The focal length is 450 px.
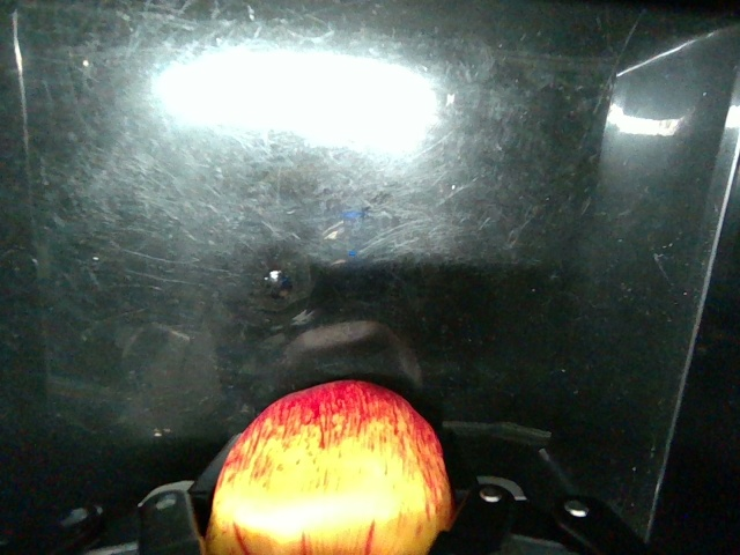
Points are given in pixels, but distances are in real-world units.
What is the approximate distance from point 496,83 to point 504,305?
7.4 cm

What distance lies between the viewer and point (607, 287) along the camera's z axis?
157 millimetres

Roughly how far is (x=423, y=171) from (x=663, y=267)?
0.298 ft

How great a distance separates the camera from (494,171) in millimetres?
148

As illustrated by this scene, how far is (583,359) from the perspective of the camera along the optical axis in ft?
0.53

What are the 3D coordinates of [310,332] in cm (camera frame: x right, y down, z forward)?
(-2.2, 1.7, 15.7)

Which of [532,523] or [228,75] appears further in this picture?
[228,75]

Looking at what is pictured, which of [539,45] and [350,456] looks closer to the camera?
[350,456]

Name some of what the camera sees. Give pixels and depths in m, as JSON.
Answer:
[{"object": "small red-and-yellow apple", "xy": [332, 472], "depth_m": 0.101}]

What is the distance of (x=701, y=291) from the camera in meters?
0.16

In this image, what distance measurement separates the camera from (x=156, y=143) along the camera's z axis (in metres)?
0.14

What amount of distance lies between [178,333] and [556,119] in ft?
0.48

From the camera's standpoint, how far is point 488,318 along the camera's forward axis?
0.16 m

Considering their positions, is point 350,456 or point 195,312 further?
point 195,312

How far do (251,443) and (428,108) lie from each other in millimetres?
113

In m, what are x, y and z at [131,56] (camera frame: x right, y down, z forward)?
(-0.075, -0.071, 0.138)

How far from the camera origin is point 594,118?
14.6 centimetres

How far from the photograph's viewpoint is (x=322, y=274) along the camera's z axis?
6.05 inches
